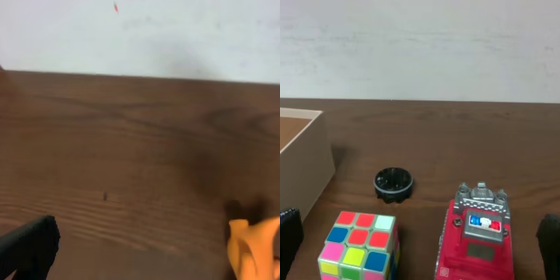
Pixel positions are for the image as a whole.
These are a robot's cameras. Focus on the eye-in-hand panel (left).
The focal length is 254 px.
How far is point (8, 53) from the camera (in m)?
0.58
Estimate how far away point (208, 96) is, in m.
0.53
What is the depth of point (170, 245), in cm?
39.0
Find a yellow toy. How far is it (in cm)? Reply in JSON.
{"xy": [255, 245], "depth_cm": 31.9}
